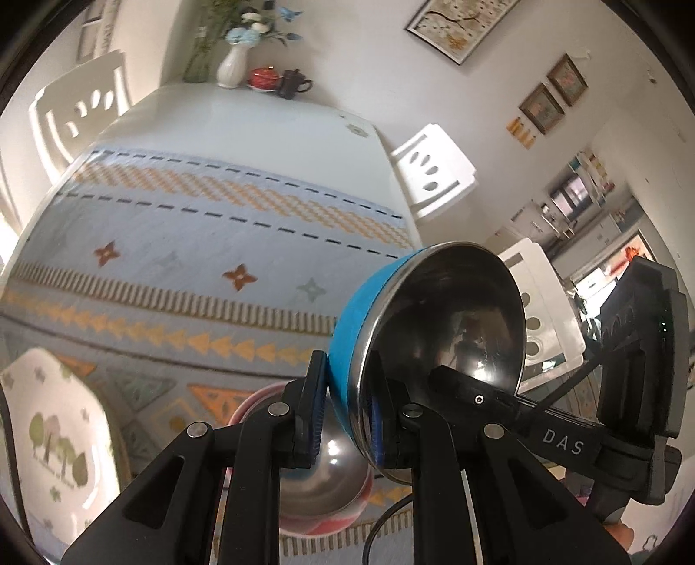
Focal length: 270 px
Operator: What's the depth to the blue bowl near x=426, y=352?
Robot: Looks like 6.3 in.
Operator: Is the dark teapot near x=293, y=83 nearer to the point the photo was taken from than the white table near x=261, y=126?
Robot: no
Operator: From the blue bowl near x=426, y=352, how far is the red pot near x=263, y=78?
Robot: 36.1 in
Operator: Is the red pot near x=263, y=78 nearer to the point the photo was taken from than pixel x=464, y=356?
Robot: no
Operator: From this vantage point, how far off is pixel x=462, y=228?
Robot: Somewhere near 58.7 in.
